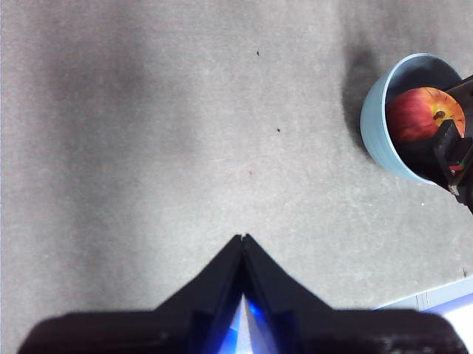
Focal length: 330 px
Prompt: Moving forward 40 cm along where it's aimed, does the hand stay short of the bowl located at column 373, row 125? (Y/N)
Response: N

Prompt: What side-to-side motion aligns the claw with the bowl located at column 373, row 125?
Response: 11.2 cm right

